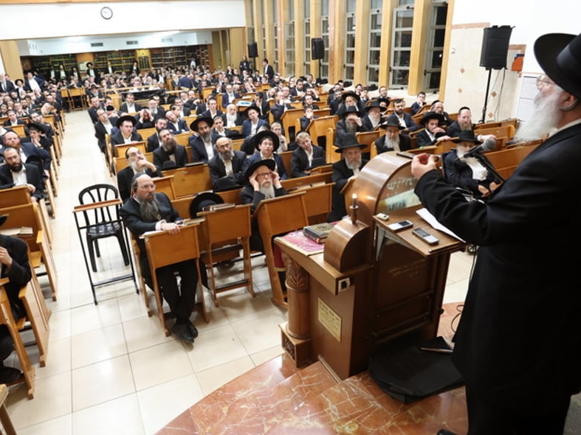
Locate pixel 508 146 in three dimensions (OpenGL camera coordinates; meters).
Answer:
(2.70, 0.89, -5.30)

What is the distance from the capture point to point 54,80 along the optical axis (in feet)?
56.9

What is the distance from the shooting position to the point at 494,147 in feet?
17.9

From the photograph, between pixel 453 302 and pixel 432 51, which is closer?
pixel 453 302

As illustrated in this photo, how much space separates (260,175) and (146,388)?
2176 mm

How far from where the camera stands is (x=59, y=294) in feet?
13.1

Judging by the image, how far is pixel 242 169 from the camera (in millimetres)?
5154

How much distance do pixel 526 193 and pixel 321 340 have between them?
1.50m

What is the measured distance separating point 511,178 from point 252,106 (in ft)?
22.0

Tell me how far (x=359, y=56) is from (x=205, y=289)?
9886mm

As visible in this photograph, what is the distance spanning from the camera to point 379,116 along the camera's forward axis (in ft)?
24.3

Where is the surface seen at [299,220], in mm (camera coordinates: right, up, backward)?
(73, -32, -3922)

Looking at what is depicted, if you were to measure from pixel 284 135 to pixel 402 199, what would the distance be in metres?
6.10

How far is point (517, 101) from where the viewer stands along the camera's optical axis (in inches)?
295

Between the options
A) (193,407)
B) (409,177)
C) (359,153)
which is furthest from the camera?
(359,153)

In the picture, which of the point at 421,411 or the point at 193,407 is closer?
the point at 421,411

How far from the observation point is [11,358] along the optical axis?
3.18 meters

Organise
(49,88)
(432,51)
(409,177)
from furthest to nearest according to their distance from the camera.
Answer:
(49,88)
(432,51)
(409,177)

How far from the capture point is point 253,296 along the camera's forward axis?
393 centimetres

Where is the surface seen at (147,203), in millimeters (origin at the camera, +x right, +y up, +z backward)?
(-1359, 136, -3716)

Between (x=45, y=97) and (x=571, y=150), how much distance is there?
1420cm

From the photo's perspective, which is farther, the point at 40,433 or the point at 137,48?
the point at 137,48

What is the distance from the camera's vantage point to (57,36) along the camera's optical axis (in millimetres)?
15423
